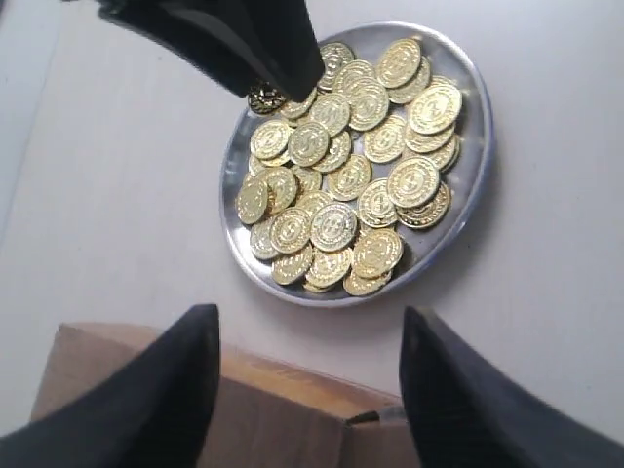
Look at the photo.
the spot at x=616, y=239 camera depth ... 23.1 cm.
the spot at x=154, y=57 range from camera ... 49.9 cm.
the spot at x=316, y=430 z-depth ... 17.2 cm.
